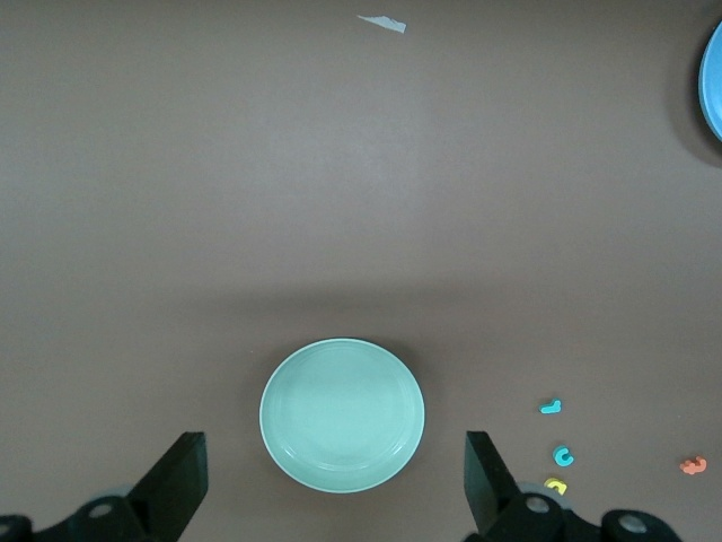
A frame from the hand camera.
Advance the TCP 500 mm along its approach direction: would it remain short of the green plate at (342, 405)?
No

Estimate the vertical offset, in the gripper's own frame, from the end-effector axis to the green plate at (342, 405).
Down: 133 mm

